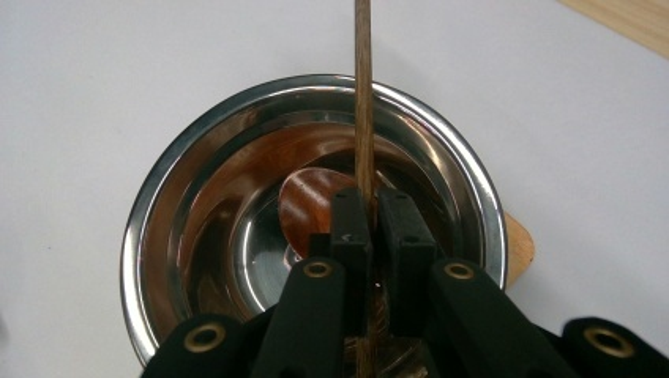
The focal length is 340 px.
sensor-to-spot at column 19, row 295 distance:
17 cm
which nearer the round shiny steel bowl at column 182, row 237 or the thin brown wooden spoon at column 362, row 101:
The thin brown wooden spoon
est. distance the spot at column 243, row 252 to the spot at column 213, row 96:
10 cm
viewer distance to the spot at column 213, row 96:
21 cm
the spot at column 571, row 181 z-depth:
17 cm
